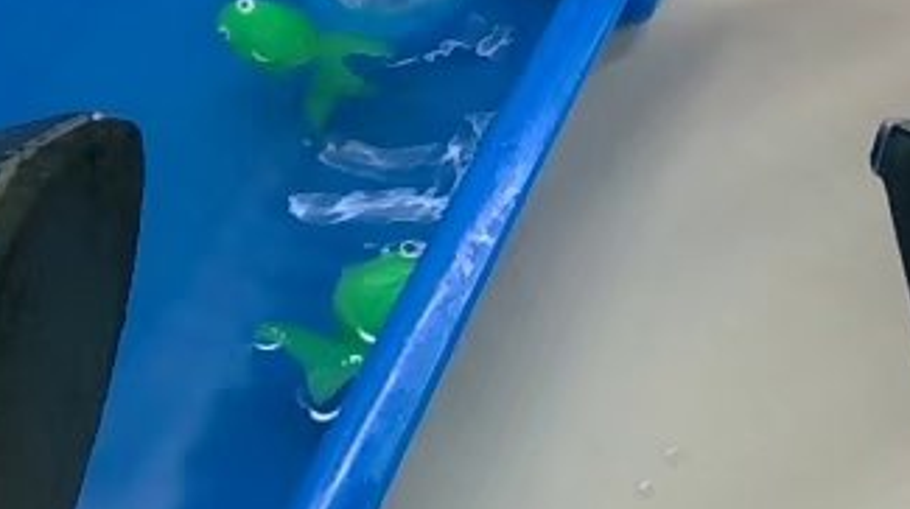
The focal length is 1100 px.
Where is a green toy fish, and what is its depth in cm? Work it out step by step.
Location: (270, 34)
Edges: (263, 0), (356, 93)
Size in pixels = sqrt((356 - 263)**2 + (93 - 0)**2) = 132 px
Physical size ~ 2.9 cm
Distance = focal length * physical size / size in pixels = 1100 * 2.9 / 132 = 24.2 cm
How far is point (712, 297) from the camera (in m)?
0.250
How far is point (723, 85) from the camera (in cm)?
28.6
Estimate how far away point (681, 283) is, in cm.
25.0
